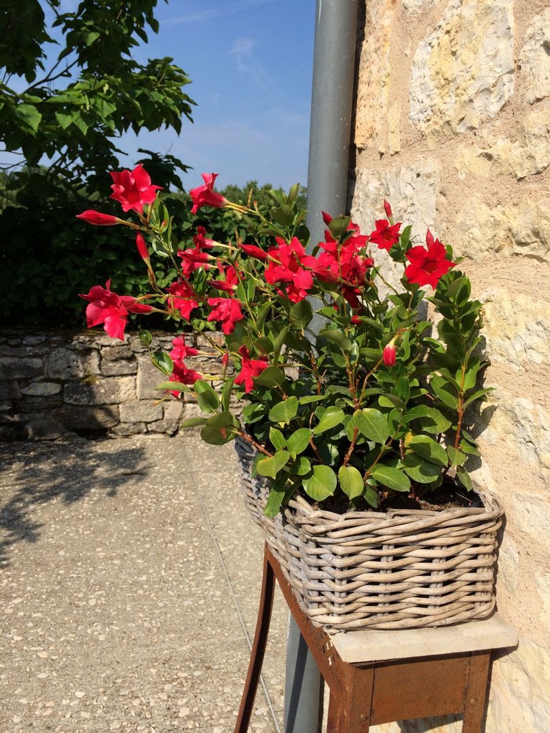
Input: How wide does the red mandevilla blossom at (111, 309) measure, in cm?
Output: 6.0 centimeters.
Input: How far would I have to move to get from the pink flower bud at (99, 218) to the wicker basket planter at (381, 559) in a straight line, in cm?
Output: 51.9 centimeters.
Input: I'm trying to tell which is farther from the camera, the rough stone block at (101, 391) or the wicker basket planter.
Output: The rough stone block.
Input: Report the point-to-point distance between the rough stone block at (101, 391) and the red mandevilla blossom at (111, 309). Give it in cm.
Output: 265.0 centimeters.
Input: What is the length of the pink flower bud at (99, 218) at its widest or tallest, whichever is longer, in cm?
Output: 6.0 centimeters.
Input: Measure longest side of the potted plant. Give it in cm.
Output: 63.4 centimeters.
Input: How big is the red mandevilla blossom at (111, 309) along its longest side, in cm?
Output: 8.4 centimeters.
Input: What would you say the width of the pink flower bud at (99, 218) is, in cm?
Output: 1.8 centimeters.
